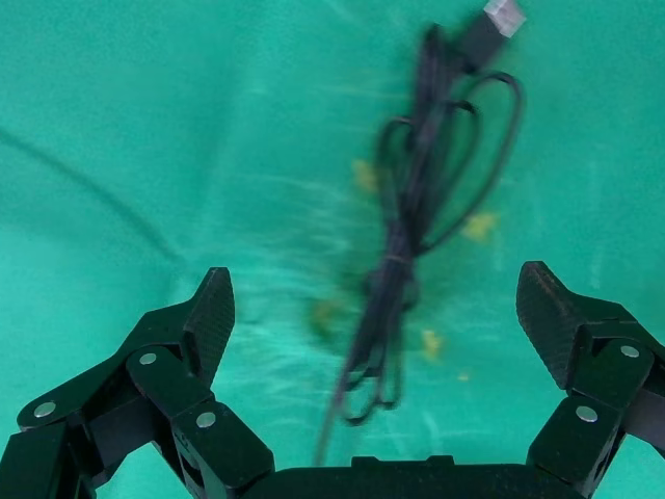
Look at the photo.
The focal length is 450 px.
How far away does the point at <166, 86> sit from the point where this was shot?
1. 3.1 inches 2. 12.3 inches 3. 6.1 inches
3
Is the separation between the point at <341, 333> and the camera under 4.7 inches?
1. No 2. Yes
1
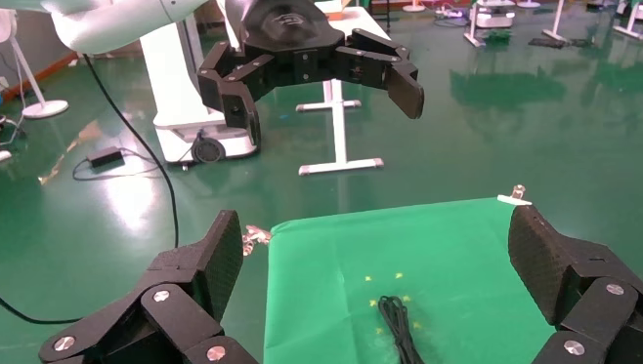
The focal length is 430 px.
How far away does the point at <491, 21> sit from the point where this was shot?
1. 118.1 inches 2. 212.0 inches
1
Is the separation between the point at <220, 235> and the camera under 7 inches?
1. No 2. Yes
2
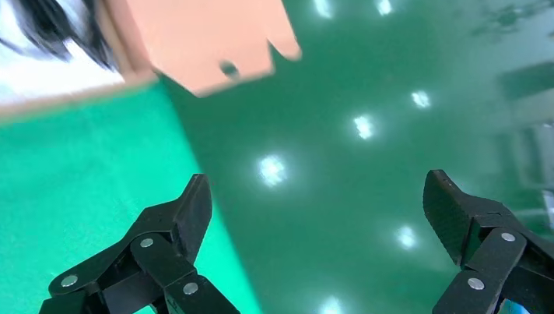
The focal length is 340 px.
How far away does the point at <74, 61> sit from the point where this was shot?
1. 8.3 inches 2. 15.8 inches
2
Is the separation between the point at <41, 128> and the camera under 30 inches?
1. Yes 2. No
1
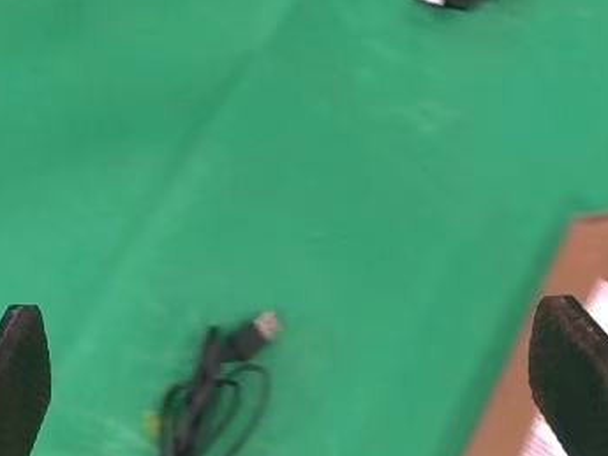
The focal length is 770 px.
How far away does the point at <212, 129> sit from the point where this was shot?
1. 7.6 inches 2. 16.4 inches 3. 35.4 inches
2
Is the separation between the point at <252, 139> and the camera under 26 inches?
1. No 2. Yes
2
